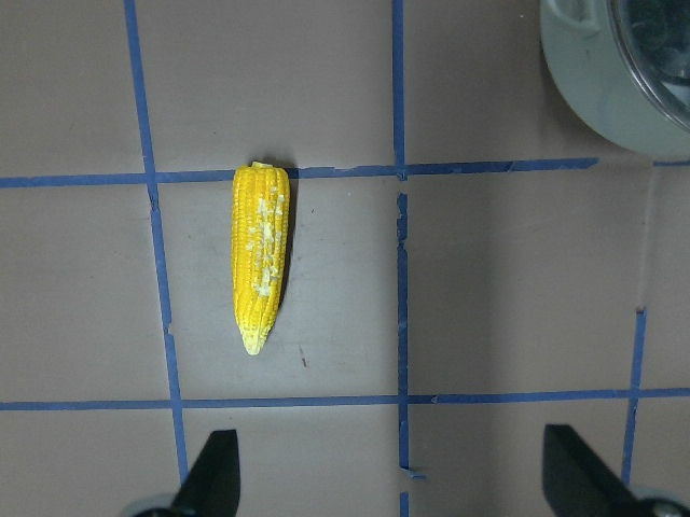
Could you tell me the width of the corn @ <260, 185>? Edge to edge, the corn @ <260, 185> spans 0.045 meters.
